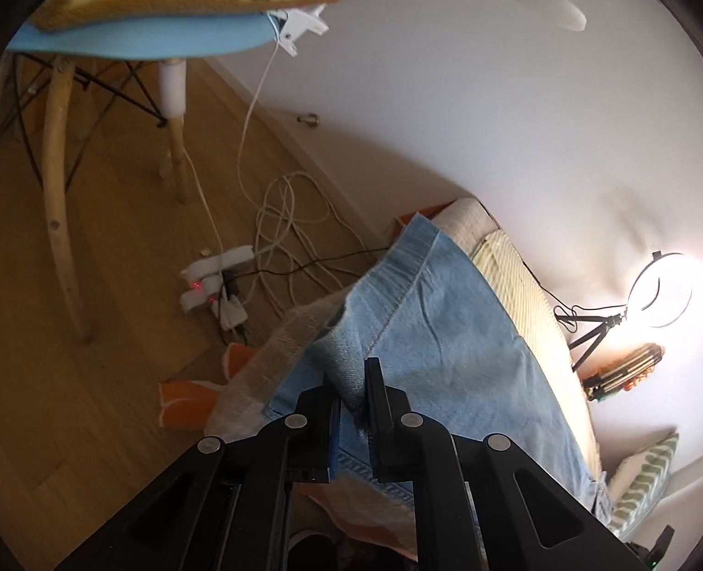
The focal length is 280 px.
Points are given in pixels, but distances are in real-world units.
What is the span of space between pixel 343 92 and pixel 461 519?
87.8 centimetres

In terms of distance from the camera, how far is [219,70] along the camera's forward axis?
2.695ft

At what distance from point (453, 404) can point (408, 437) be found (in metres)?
0.129

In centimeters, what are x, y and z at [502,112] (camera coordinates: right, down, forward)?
(35.3, -40.7, 50.6)

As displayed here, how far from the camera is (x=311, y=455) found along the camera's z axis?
6.7cm

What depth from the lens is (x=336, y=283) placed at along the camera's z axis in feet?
2.317

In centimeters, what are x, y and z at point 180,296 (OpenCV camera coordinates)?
(-30.9, 1.8, 44.8)

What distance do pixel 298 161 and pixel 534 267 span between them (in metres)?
0.771

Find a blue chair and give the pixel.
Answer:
[140, 42]

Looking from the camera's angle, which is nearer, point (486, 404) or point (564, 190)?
point (486, 404)

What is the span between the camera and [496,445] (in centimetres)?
6.0

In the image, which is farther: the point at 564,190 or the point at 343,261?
the point at 343,261

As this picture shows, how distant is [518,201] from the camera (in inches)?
23.04

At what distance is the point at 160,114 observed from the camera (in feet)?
1.075

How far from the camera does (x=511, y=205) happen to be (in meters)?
0.599

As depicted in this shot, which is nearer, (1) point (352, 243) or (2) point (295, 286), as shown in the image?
(2) point (295, 286)

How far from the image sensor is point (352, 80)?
2.120 feet

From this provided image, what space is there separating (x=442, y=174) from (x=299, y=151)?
46.4cm
